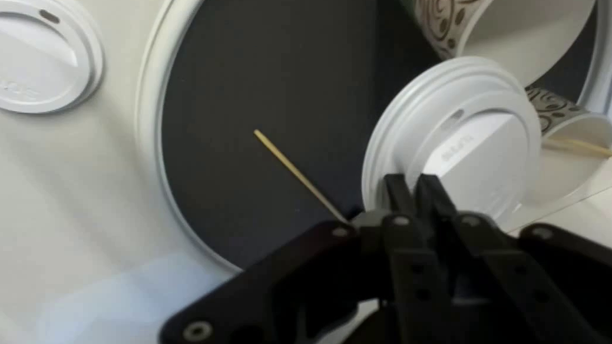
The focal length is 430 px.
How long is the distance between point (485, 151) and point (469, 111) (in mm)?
19

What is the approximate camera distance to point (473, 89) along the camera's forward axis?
6.42 inches

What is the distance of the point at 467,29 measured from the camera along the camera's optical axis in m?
0.21

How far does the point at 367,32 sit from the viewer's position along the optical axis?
33.0 cm

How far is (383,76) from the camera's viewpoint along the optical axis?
360mm

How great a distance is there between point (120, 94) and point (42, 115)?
5.4cm

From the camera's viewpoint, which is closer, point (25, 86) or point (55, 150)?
point (25, 86)

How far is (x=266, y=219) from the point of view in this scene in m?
0.42

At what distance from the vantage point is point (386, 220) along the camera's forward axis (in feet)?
0.42

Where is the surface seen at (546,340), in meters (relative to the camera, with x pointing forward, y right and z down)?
(0.073, 0.042, 0.029)

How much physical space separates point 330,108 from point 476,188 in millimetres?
206

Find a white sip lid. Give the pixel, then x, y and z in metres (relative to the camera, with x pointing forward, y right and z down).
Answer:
[481,150], at (0.168, 0.070, -0.009)

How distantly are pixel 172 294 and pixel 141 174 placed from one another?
16.4cm

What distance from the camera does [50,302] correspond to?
0.43 metres

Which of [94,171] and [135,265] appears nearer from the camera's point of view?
[94,171]

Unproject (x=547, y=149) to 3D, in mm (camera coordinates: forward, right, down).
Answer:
(358, 207, -19)

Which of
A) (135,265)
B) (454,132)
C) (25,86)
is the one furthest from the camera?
(135,265)

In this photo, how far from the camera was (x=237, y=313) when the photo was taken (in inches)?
3.58
